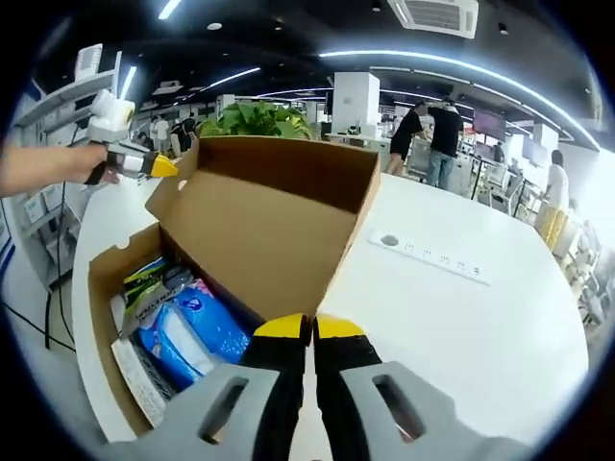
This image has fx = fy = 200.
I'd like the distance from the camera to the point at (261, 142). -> 22.2 cm or so.
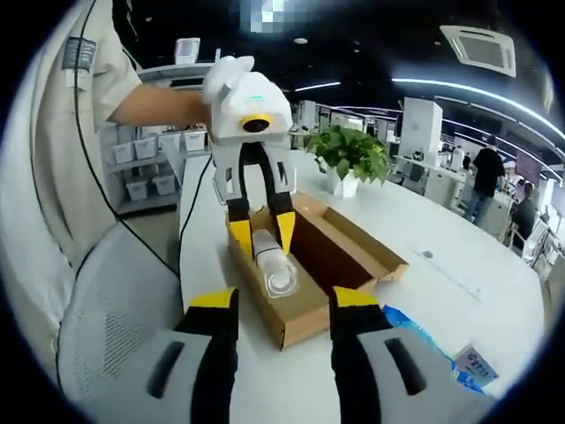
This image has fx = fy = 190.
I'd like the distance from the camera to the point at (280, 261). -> 15.8 cm or so.
